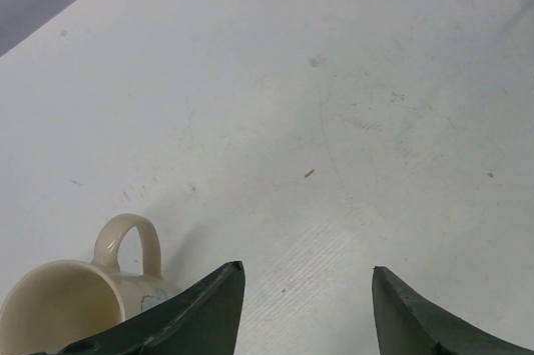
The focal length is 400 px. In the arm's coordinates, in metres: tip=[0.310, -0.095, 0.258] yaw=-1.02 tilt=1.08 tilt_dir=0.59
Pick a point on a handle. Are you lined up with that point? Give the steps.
Handle: pixel (114, 231)
Where the gripper would land if lowered straight down: (331, 294)
Gap right in the image ≈ -0.156 m
Gap up in the image ≈ 0.041 m
Image right, in the arm's axes = (cos(yaw), sin(yaw)) = (cos(-1.02), sin(-1.02)) = (0.523, -0.852)
Image up, in the arm's axes = (-sin(yaw), cos(yaw)) = (0.852, 0.523)
Move = gap right × image right + gap up × image up = -0.156 × (0.523, -0.852) + 0.041 × (0.852, 0.523) = (-0.047, 0.154) m
New position = tip + move = (0.310, -0.095) + (-0.047, 0.154) = (0.263, 0.059) m
Length of the move = √((-0.047)² + 0.154²) = 0.161 m
Lined up (within 0.02 m)? 0.161 ≥ 0.02, so no
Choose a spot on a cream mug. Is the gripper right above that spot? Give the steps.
Cream mug: pixel (67, 301)
Where the gripper would land if lowered straight down: (331, 294)
Gap right in the image ≈ -0.198 m
Gap up in the image ≈ -0.011 m
Image right, in the arm's axes = (cos(yaw), sin(yaw)) = (cos(-1.02), sin(-1.02)) = (0.523, -0.852)
Image up, in the arm's axes = (-sin(yaw), cos(yaw)) = (0.852, 0.523)
Move = gap right × image right + gap up × image up = -0.198 × (0.523, -0.852) + (-0.011) × (0.852, 0.523) = (-0.113, 0.163) m
New position = tip + move = (0.310, -0.095) + (-0.113, 0.163) = (0.197, 0.068) m
Length of the move = √((-0.113)² + 0.163²) = 0.198 m
Lined up (within 0.02 m)? 0.198 ≥ 0.02, so no
